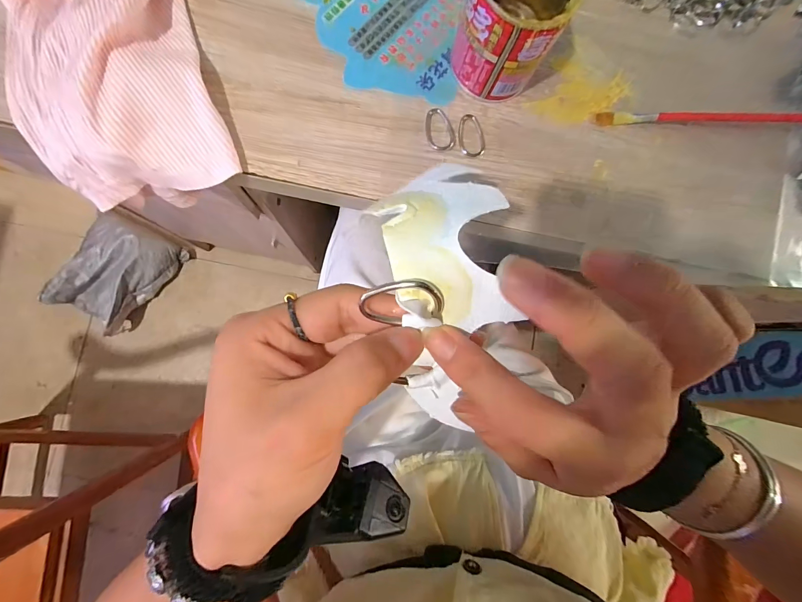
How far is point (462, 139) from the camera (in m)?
0.268
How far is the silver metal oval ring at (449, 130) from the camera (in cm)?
26.7
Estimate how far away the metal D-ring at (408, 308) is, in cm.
12.3
